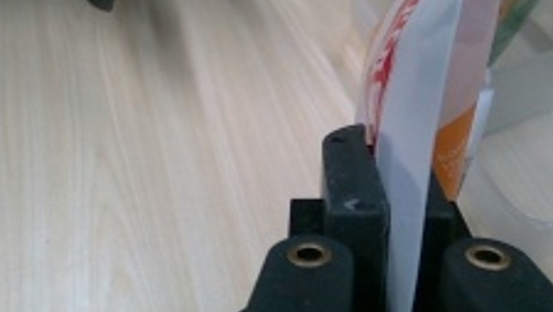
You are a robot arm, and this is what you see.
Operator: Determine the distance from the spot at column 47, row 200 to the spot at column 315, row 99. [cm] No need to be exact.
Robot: 18cm
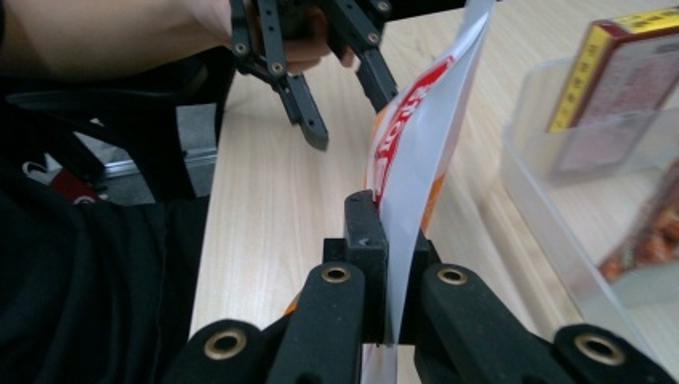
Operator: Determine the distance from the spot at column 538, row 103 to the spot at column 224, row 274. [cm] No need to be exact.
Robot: 27cm
